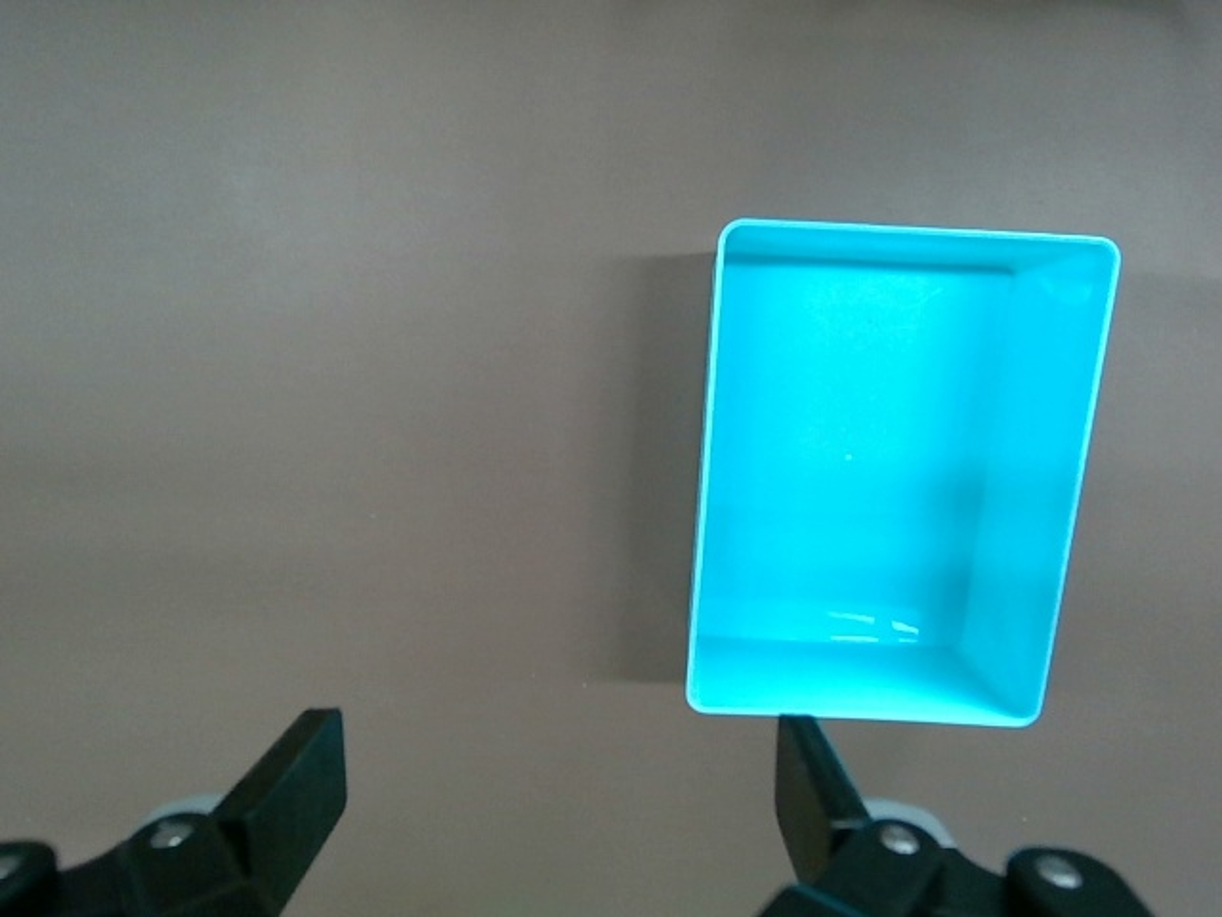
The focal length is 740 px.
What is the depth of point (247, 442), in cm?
57.2
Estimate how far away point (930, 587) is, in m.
0.58
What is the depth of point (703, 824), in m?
0.63
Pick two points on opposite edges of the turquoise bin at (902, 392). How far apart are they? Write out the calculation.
True size ≈ 25.2 cm
Opposite edges: (703, 460), (1080, 487)
Size in the image = sqrt((1080 - 703)^2 + (487 - 460)^2) = 378 px
